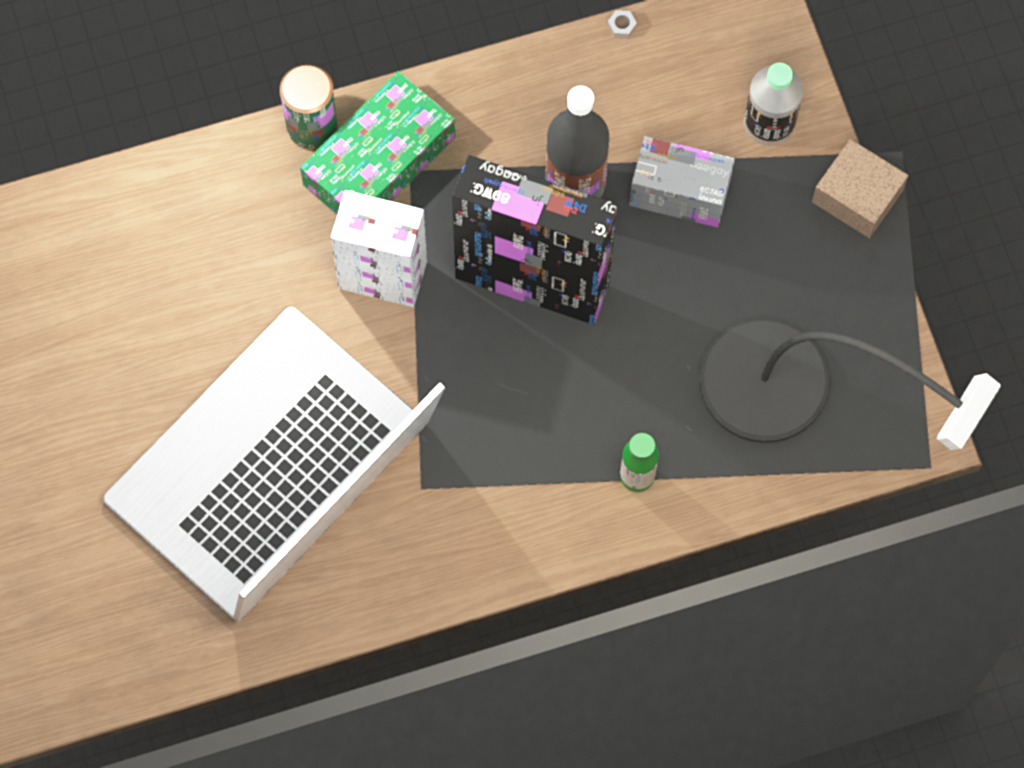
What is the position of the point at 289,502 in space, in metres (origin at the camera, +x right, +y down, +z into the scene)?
(-0.273, 0.145, 3.632)

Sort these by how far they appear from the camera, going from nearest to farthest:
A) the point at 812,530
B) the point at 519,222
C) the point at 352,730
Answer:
the point at 352,730
the point at 519,222
the point at 812,530

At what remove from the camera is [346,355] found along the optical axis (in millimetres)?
3692

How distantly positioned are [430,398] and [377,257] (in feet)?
0.729

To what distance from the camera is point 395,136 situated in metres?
3.733

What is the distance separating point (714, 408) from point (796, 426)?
0.103 meters

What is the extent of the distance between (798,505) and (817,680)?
219mm

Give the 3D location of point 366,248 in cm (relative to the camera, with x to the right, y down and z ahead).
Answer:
(-17.5, -16.3, 356.6)

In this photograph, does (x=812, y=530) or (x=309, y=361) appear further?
(x=812, y=530)

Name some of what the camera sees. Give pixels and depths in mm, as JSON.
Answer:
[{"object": "nut", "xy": [622, 17], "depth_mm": 3844}, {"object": "box", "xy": [532, 239], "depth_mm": 3513}]

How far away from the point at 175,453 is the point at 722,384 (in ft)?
2.236

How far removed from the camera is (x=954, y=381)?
4367 millimetres

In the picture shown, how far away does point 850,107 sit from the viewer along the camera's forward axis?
4504 millimetres

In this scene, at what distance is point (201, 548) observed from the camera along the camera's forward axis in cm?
361.3

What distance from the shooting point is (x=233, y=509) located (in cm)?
362.9

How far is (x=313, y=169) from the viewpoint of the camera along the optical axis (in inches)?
146.39

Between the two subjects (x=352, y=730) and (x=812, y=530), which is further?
(x=812, y=530)

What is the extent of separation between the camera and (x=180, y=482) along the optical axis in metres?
3.640
